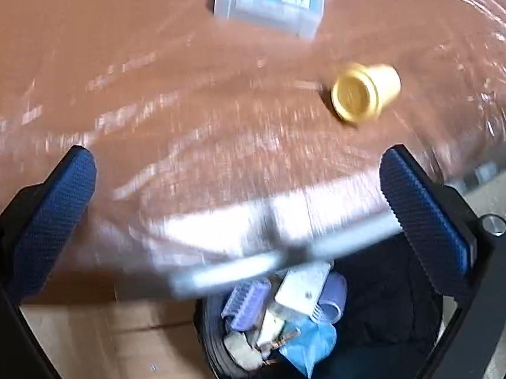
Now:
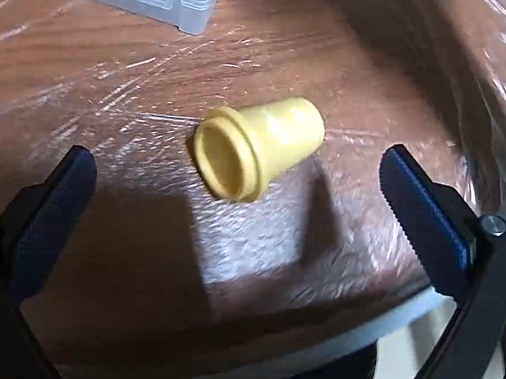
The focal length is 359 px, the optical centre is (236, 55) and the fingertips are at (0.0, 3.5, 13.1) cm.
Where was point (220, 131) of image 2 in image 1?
[352, 78]
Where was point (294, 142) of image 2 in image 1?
[387, 90]
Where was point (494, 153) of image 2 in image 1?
[500, 104]
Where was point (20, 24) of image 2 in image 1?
[186, 34]
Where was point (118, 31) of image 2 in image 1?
[259, 37]
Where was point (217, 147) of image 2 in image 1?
[349, 89]
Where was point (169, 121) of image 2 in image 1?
[307, 87]
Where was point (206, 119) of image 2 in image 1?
[341, 75]
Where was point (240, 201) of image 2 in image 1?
[364, 121]
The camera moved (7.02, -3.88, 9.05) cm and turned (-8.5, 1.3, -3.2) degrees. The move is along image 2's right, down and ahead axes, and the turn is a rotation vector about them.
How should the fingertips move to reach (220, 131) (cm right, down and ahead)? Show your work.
In image 1: (352, 78)
Lens distortion: small
Without the rotation = (352, 78) rotated by (8.5, -1.3, 3.2) degrees = (343, 31)
Disparity in x = 343 − 220 = 123 px
Pixels from centre = 343 − 236 = 107 px
Depth = (focal length × move right − pixels from centre × move ahead) ÷ disparity = (359 × 7.02 − 107 × 9.05) ÷ 123 = (2520.18 − 968.35) ÷ 123 = 1551.83 ÷ 123 = 12.6 cm
Right of the camera = (x − centre x) × depth ÷ focal length = (220 − 236) × 12.6 ÷ 359 = -0.6 cm
Down from the camera = (y − centre y) × depth ÷ focal length = (131 − 55) × 12.6 ÷ 359 = 2.7 cm
From the fingertips = (right, down, depth) − fingertips = (-0.6, 2.7, 12.6) − (0.0, 3.5, 13.1) = (-0.6, -0.8, -0.5) cm
If I closed now, would that point be between the fingertips? yes
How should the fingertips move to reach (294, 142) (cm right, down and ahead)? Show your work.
In image 1: (387, 90)
Lens distortion: noticeable, but triangulation still works here
Without the rotation = (387, 90) rotated by (8.5, -1.3, 3.2) degrees = (376, 45)
Disparity in y = 45 − 142 = -97 px
Pixels from centre = 45 − 55 = -10 px
Depth = (focal length × move down − pixels from centre × move ahead) ÷ disparity = (359 × (-3.88) − (-10) × 9.05) ÷ (-97) = (-1392.92 − (-90.5)) ÷ (-97) = -1302.42 ÷ (-97) = 13.4 cm
Right of the camera ≈ 2.2 cm
Down from the camera ≈ 3.4 cm
From the fingertips = (right, down, depth) − fingertips = (2.2, 3.4, 13.4) − (0.0, 3.5, 13.1) = (2.2, -0.1, 0.3) cm
If I closed now, would that point be between the fingertips? maybe
